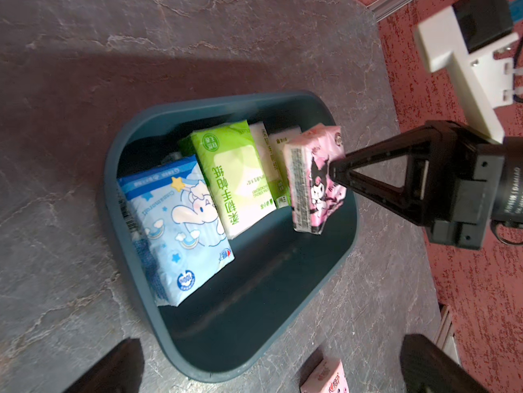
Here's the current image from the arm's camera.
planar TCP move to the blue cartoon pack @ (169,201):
60 mm left, 13 mm up
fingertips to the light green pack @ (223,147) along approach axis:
127 mm
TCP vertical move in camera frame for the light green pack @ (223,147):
up
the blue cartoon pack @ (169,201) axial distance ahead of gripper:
78 mm
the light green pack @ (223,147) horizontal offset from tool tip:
35 mm left
